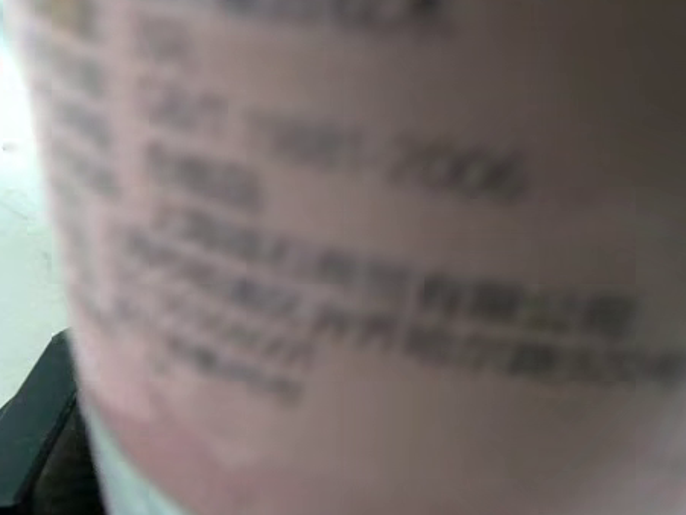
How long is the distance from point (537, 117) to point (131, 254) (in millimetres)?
45

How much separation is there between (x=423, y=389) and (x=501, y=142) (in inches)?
0.91

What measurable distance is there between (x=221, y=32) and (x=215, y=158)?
12 mm

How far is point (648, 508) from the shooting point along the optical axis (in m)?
0.059

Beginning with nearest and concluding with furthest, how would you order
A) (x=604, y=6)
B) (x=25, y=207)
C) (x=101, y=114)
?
(x=604, y=6)
(x=101, y=114)
(x=25, y=207)

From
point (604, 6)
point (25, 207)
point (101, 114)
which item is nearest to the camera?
point (604, 6)

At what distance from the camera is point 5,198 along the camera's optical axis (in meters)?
0.153

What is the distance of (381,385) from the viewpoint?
0.055 m

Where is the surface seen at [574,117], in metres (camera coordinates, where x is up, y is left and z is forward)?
(0.012, -0.020, 0.051)

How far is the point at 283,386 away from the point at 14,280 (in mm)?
92

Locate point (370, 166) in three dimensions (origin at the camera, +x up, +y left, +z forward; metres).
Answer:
(0.008, -0.002, 0.053)

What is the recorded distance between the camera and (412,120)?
0.168 ft

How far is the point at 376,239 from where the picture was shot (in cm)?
5.4

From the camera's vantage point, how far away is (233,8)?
5.3cm

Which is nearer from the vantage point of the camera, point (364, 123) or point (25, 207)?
point (364, 123)

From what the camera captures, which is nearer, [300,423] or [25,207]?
[300,423]

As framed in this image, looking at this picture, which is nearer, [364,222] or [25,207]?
[364,222]

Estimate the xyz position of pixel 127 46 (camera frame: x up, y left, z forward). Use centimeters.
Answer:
(2.3, 2.4, 6.5)

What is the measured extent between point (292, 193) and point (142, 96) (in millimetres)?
22

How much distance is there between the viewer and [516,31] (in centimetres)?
4.9

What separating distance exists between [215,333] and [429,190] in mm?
26

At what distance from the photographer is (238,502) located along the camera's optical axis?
59mm

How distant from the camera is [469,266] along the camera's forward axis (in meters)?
0.052
